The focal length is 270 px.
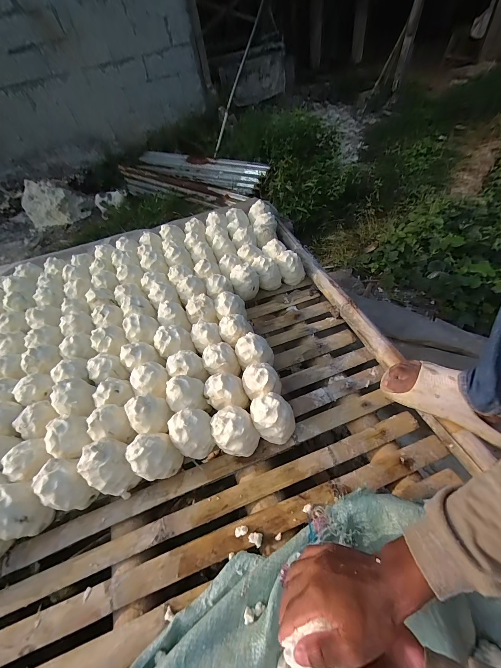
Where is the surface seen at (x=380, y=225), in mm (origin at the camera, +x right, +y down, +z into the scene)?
(1064, -885, 2191)

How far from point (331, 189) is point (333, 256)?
64.0cm

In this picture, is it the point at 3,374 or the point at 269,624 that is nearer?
the point at 269,624

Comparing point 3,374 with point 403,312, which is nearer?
point 3,374

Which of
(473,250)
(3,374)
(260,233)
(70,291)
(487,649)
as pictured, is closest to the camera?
(487,649)

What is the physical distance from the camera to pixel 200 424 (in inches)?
20.40

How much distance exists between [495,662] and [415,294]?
159.7cm

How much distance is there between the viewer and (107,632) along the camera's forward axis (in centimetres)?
42.3

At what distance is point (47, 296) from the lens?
79.6 centimetres

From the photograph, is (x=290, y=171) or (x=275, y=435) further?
(x=290, y=171)

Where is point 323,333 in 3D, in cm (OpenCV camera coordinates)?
(21.2, -0.1, 77.9)

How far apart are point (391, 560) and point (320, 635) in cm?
10.2

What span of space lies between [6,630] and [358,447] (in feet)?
2.215

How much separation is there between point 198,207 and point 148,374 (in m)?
2.434

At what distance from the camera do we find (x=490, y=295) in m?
1.420

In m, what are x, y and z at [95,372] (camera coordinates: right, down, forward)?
(-0.361, 0.090, 0.625)

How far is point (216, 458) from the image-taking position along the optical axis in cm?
56.0

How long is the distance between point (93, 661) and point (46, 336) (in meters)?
0.650

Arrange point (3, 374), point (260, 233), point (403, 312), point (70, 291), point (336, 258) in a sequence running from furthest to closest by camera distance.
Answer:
point (336, 258) → point (403, 312) → point (260, 233) → point (70, 291) → point (3, 374)

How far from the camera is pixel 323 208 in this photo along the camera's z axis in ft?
7.329

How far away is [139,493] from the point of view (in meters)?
0.536

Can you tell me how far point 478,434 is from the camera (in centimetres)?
50.4

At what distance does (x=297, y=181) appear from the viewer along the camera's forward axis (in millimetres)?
2260
